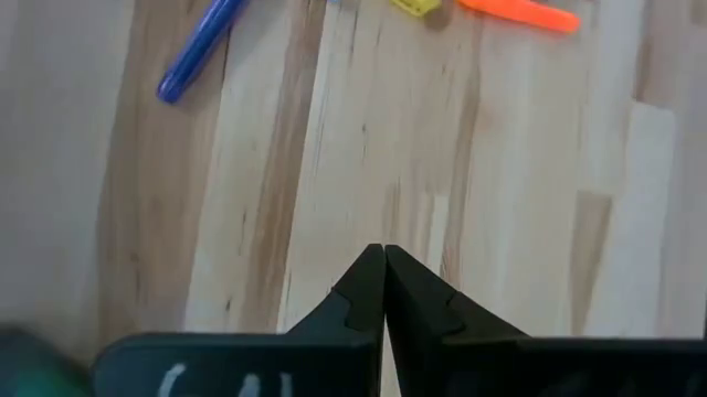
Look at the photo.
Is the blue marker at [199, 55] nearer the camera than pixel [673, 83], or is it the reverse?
The blue marker at [199, 55].
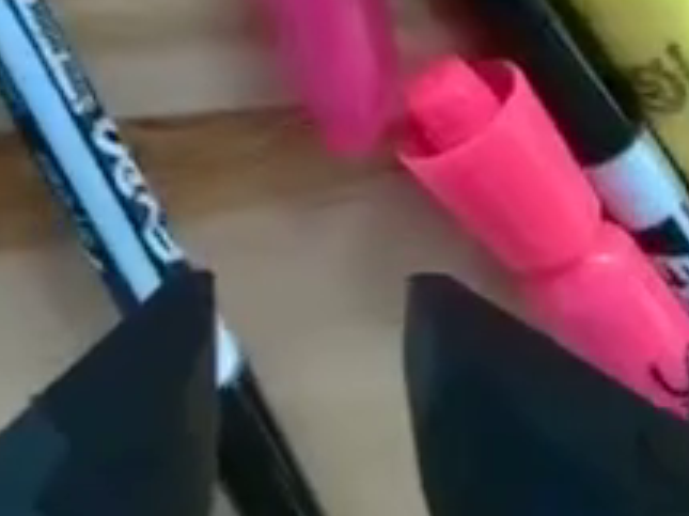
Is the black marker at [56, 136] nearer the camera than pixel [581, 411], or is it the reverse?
Pixel [581, 411].
